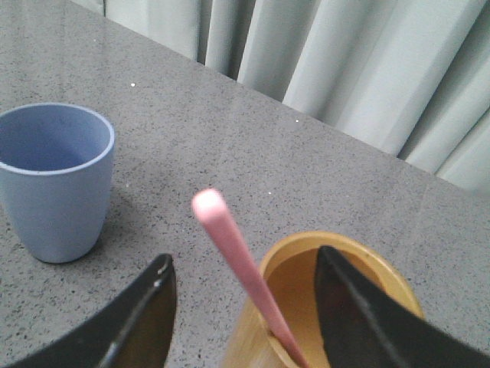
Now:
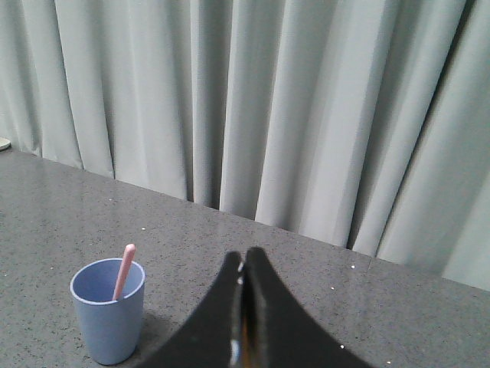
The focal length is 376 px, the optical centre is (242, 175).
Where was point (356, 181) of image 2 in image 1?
[446, 66]
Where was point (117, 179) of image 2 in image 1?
[108, 17]
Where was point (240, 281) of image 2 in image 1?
on the gripper
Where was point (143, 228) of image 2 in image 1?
[133, 85]
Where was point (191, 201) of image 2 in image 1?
[201, 63]
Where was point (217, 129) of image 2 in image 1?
out of view
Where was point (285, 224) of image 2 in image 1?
[321, 114]
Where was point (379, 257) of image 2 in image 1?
[440, 177]
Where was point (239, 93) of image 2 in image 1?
out of view
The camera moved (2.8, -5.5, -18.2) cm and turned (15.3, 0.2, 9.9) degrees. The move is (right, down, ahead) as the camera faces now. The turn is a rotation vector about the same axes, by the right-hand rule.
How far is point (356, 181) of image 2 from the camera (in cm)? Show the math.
In image 1: (446, 66)
Lens distortion: small
Without the rotation = (446, 66) rotated by (-15.3, -0.2, -9.9) degrees = (422, 138)
Shift in x = 422 - 356 = 66 px
Pixels from centre = 422 - 242 = 180 px
Depth = (focal length * move right - pixels from centre * move ahead) / shift = (376 * 2.8 - 180 * (-18.2)) / 66 = (1052.8 - (-3276)) / 66 = 4328.8 / 66 = 65.6 cm
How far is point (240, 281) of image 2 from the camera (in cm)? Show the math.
In image 1: it moves with the camera, so can't triangulate
Estimated depth: about 9.2 cm
